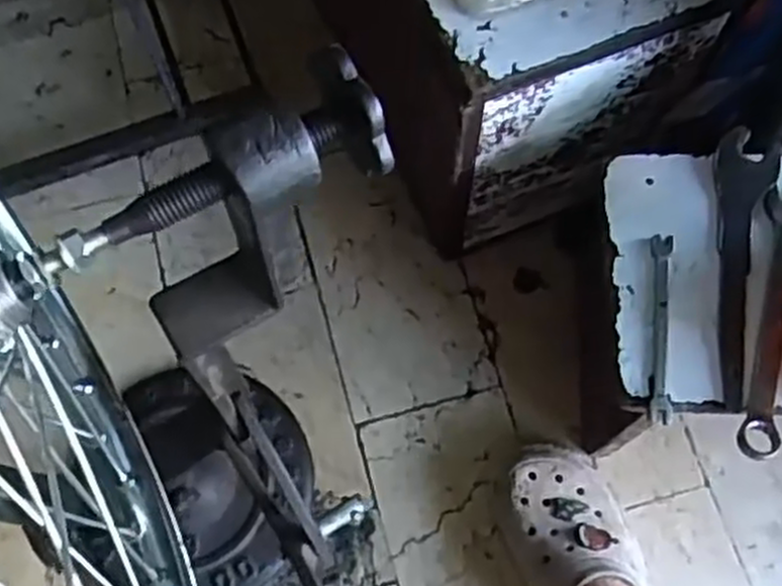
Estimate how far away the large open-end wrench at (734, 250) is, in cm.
56.9
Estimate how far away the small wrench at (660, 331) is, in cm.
55.7
